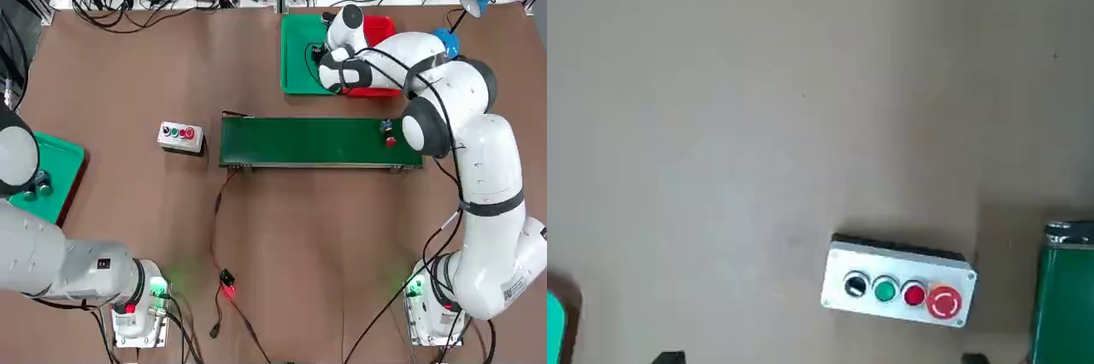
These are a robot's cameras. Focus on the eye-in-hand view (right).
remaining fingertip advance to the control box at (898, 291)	36.1cm
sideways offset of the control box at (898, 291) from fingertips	right: 5.4cm
